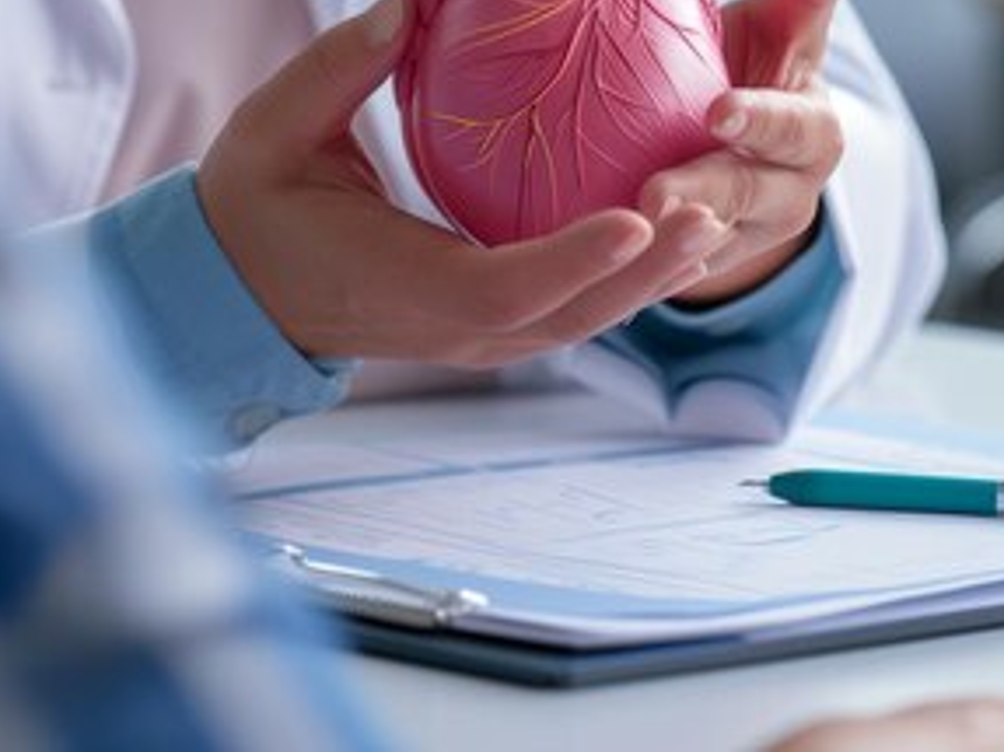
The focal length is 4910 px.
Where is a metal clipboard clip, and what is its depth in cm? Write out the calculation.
Location: (379, 592)
Edge pixels: (278, 557), (488, 606)
Apparent size = √((488 − 278)² + (606 − 557)²) = 216 px
Physical size ≈ 5.8 cm
Depth = focal length × physical size / apparent size = 4910 × 5.8 / 216 = 131.8 cm
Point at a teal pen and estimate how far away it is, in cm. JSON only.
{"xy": [991, 498], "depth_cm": 143.3}
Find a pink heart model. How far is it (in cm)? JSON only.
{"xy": [557, 33], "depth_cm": 140.1}
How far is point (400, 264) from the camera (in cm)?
145.5
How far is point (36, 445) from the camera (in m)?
0.95
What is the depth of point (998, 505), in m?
1.43
